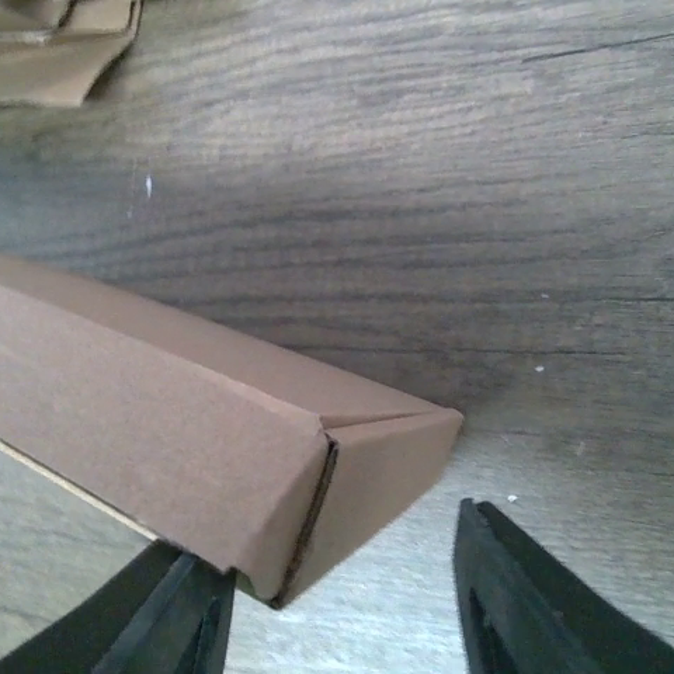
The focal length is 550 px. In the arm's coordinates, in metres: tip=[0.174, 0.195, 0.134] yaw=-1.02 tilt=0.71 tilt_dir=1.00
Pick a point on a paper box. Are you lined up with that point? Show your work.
Paper box: at (266, 459)
Going straight down, the gripper lands at: (346, 534)
Gap right in the picture ≈ -0.006 m
Gap up in the picture ≈ 0.013 m
Picture right, in the arm's axes = (cos(yaw), sin(yaw)) = (cos(-1.02), sin(-1.02)) = (0.523, -0.852)
Picture up, in the arm's axes = (-sin(yaw), cos(yaw)) = (0.852, 0.523)
Move = gap right × picture right + gap up × picture up = -0.006 × (0.523, -0.852) + 0.013 × (0.852, 0.523) = (0.008, 0.012) m
Goal = tip + move = (0.174, 0.195) + (0.008, 0.012) = (0.182, 0.207) m
Length of the move = √(0.008² + 0.012²) = 0.014 m
Lined up (within 0.02 m)? 0.014 < 0.02, so yes
